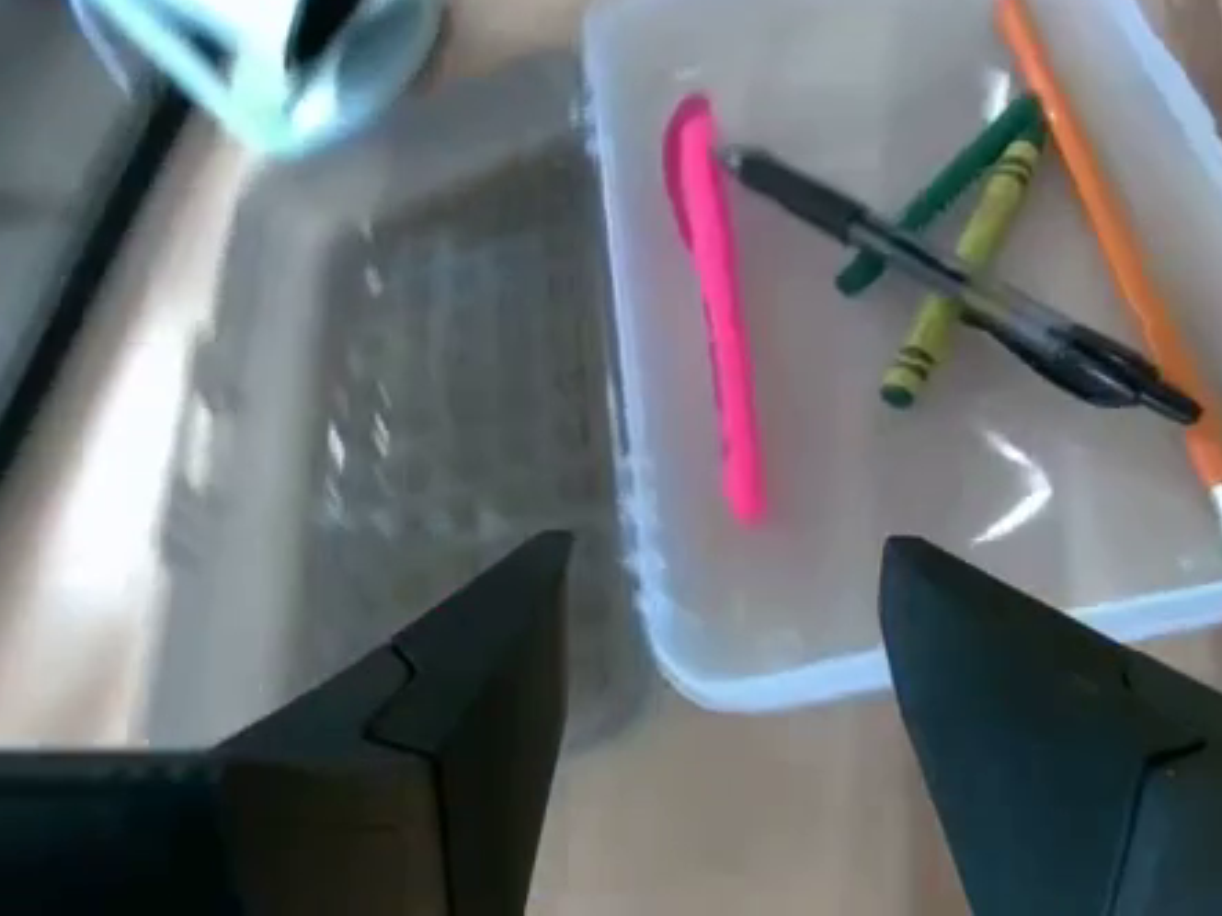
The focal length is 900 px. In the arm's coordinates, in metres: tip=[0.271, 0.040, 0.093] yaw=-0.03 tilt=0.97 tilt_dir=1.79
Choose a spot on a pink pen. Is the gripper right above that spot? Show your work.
Pink pen: at (713, 313)
Spot straight below the gripper: (870, 754)
Gap right in the image ≈ -0.025 m
Gap up in the image ≈ 0.110 m
Image right, in the arm's axes = (cos(yaw), sin(yaw)) = (cos(-0.03), sin(-0.03)) = (1.000, -0.030)
Image up, in the arm's axes = (-sin(yaw), cos(yaw)) = (0.030, 1.000)
Move = gap right * image right + gap up * image up = -0.025 * (1.000, -0.030) + 0.110 * (0.030, 1.000) = (-0.022, 0.111) m
New position = tip + move = (0.271, 0.040) + (-0.022, 0.111) = (0.249, 0.151) m
Distance to move = sqrt((-0.022)^2 + 0.111^2) = 0.113 m
Lined up (within 0.02 m)? 0.113 >= 0.02, so no
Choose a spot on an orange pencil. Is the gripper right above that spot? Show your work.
Orange pencil: at (1118, 266)
Spot straight below the gripper: (870, 754)
Gap right in the image ≈ 0.073 m
Gap up in the image ≈ 0.102 m
Image right, in the arm's axes = (cos(yaw), sin(yaw)) = (cos(-0.03), sin(-0.03)) = (1.000, -0.030)
Image up, in the arm's axes = (-sin(yaw), cos(yaw)) = (0.030, 1.000)
Move = gap right * image right + gap up * image up = 0.073 * (1.000, -0.030) + 0.102 * (0.030, 1.000) = (0.076, 0.100) m
New position = tip + move = (0.271, 0.040) + (0.076, 0.100) = (0.347, 0.140) m
Distance to move = sqrt(0.076^2 + 0.100^2) = 0.126 m
Lined up (within 0.02 m)? 0.126 >= 0.02, so no
